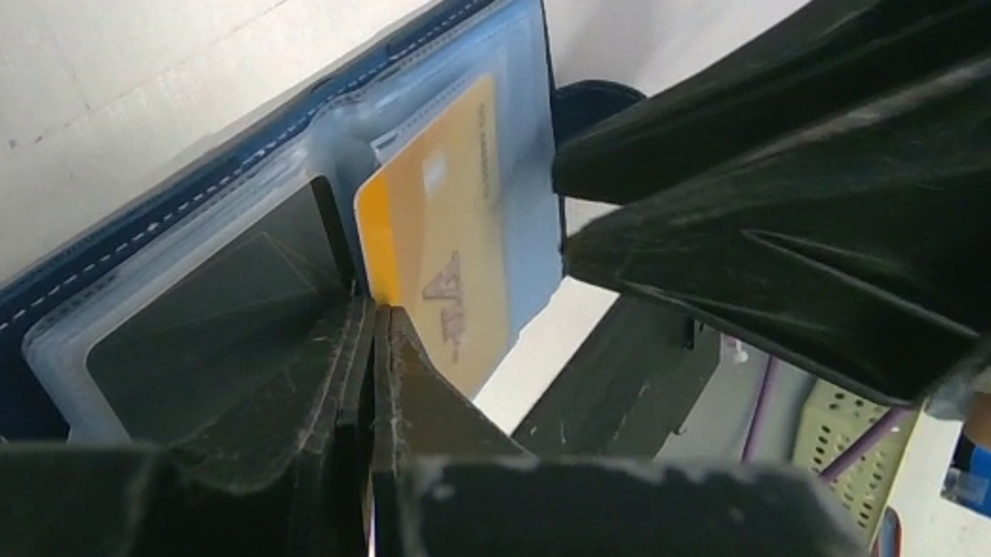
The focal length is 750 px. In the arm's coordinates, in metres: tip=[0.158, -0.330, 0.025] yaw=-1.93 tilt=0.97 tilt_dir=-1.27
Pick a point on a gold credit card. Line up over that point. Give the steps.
Gold credit card: pixel (430, 225)
Spot straight below the gripper: (314, 286)
Gap right in the picture ≈ 0.020 m
Gap up in the picture ≈ 0.013 m
Picture right, in the arm's axes = (cos(yaw), sin(yaw)) = (cos(-1.93), sin(-1.93)) = (-0.352, -0.936)
Picture up, in the arm's axes = (-sin(yaw), cos(yaw)) = (0.936, -0.352)
Move = gap right × picture right + gap up × picture up = 0.020 × (-0.352, -0.936) + 0.013 × (0.936, -0.352) = (0.005, -0.023) m
Goal = tip + move = (0.158, -0.330) + (0.005, -0.023) = (0.163, -0.353) m
Distance to move = √(0.005² + (-0.023)²) = 0.024 m
Lined up before the move (within 0.02 m)? 0.024 ≥ 0.02, so no
